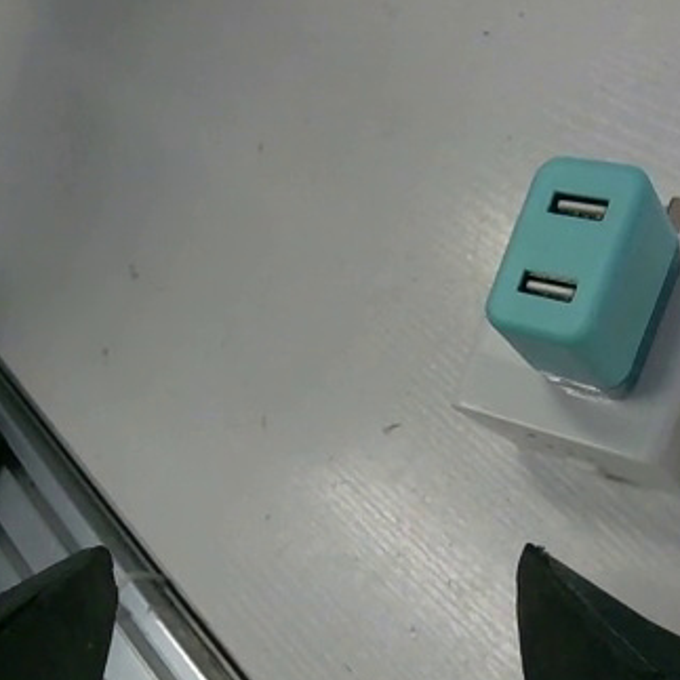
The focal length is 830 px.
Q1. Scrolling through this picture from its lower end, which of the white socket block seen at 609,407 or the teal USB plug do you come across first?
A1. the white socket block

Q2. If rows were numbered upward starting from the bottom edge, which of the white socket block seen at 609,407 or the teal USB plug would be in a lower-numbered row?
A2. the white socket block

